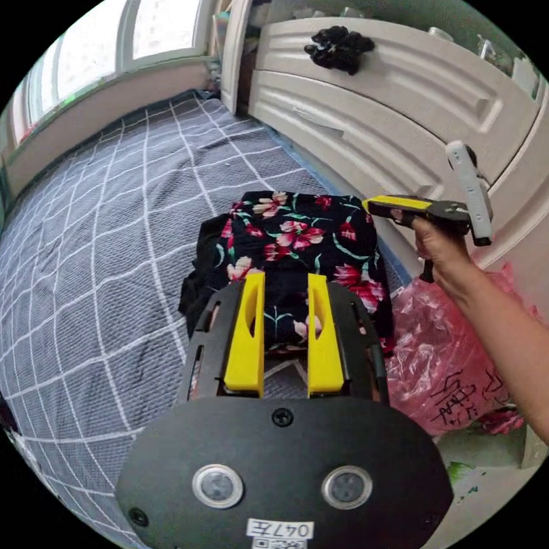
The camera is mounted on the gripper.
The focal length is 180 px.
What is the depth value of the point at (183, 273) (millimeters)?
Approx. 371 mm.
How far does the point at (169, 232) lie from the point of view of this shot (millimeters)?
Approx. 413 mm.
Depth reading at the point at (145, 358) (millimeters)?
Approx. 280 mm.
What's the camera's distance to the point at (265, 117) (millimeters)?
Approx. 611 mm.
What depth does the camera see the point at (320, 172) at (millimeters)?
Approx. 548 mm.
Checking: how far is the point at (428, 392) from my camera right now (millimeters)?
Approx. 201 mm.
